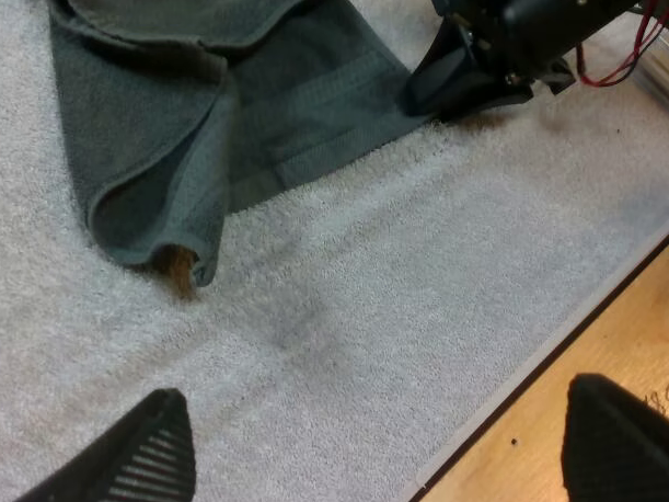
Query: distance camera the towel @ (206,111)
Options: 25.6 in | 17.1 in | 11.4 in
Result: 17.1 in
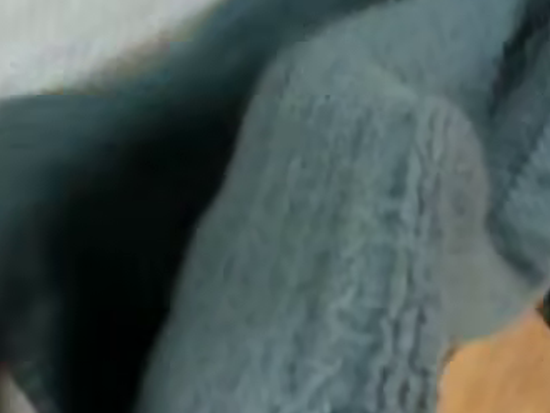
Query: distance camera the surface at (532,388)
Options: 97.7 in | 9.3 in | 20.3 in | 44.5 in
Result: 20.3 in
